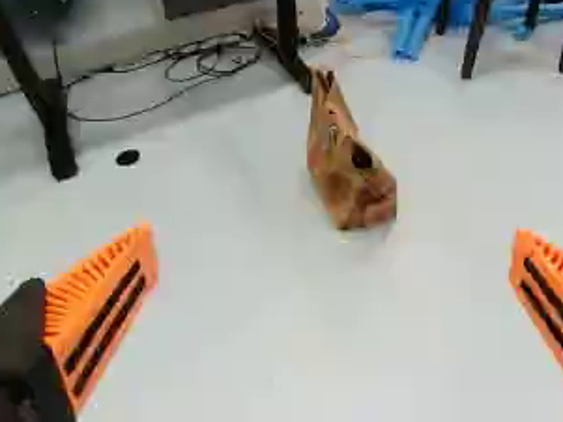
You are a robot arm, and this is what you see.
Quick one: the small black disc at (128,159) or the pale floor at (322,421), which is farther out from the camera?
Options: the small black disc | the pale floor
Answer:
the small black disc
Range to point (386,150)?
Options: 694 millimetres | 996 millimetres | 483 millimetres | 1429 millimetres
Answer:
1429 millimetres
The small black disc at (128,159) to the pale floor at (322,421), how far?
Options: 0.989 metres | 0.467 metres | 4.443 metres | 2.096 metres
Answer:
0.989 metres
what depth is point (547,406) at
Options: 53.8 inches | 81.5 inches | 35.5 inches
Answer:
35.5 inches
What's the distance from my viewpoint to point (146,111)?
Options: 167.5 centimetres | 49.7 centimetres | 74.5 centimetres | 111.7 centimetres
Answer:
167.5 centimetres
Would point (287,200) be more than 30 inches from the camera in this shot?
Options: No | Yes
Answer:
Yes
